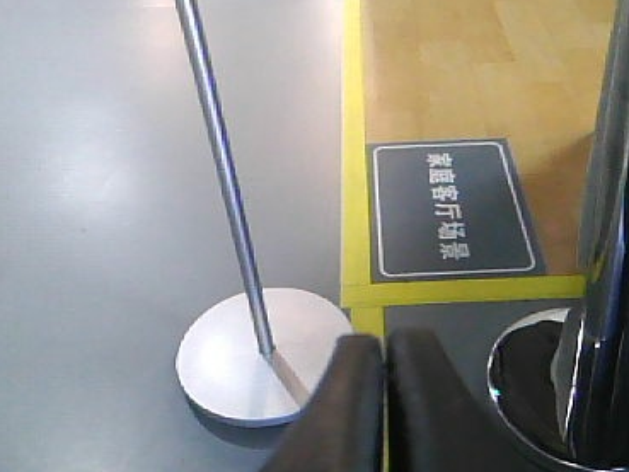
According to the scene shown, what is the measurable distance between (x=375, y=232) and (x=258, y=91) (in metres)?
0.639

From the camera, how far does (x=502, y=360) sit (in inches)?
49.37

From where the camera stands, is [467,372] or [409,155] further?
[409,155]

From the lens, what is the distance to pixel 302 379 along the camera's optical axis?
1.277 meters

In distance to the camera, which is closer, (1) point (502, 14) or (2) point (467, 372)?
(2) point (467, 372)

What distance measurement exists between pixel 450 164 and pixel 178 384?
2.414 feet

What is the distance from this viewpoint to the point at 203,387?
127.9 centimetres

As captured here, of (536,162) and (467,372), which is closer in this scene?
(467,372)

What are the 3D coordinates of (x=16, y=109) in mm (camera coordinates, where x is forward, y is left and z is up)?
(2073, 710, 304)

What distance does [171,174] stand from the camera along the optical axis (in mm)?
1797

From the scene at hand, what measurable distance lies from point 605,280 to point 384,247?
1.761 feet

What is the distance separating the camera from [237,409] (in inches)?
49.02

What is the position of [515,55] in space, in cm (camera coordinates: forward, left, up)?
(208.6, -51.0, 45.8)

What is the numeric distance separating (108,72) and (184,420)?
1.185 m

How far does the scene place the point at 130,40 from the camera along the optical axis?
2325 mm

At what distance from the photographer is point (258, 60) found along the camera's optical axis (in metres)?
2.184

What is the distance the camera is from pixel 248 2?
8.136ft

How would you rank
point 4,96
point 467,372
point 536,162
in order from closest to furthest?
point 467,372, point 536,162, point 4,96

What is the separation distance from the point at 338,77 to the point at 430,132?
0.343 meters

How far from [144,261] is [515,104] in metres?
0.908

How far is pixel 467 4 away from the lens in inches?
92.53

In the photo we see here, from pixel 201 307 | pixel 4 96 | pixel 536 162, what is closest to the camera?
pixel 201 307

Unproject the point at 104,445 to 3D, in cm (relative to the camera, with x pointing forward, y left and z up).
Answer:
(126.6, 29.7, -29.8)
